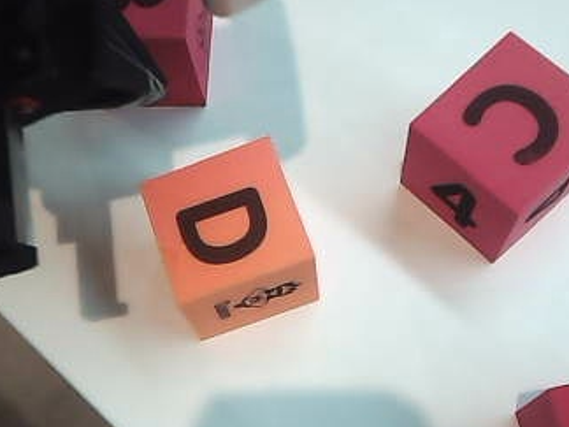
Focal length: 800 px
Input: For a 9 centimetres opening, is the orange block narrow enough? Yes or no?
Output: yes
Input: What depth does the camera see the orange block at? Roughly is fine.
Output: 28 centimetres
